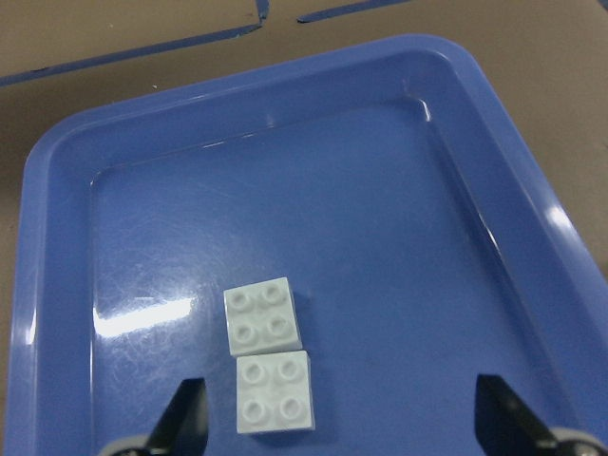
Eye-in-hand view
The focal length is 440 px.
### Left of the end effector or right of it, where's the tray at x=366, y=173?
Right, I think.

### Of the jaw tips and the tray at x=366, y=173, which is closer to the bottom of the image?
The jaw tips are nearer the bottom of the image than the tray at x=366, y=173.

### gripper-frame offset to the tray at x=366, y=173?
Move the gripper 2.4 cm to the right, 7.8 cm up and 11.3 cm forward.

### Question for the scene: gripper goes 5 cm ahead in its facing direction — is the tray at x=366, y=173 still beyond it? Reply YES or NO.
YES

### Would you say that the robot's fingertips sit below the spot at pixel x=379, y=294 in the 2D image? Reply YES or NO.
YES.

